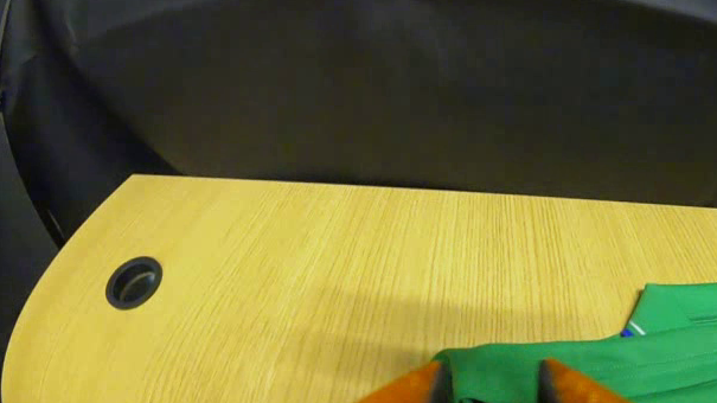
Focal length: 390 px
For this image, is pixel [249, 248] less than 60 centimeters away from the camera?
Yes.

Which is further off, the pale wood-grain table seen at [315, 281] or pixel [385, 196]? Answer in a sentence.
I think pixel [385, 196].

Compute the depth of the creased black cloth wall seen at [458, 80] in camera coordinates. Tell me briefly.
23.0 centimeters, roughly.

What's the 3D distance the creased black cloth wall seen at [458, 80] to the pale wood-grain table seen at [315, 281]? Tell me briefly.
roughly 17.2 centimeters

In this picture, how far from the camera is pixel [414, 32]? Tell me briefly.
Looks like 21.5 centimeters.

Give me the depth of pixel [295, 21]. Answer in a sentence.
Pixel [295, 21] sits about 23.2 centimeters away.

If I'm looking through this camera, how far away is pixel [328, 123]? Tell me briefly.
Close to 28.4 centimeters.

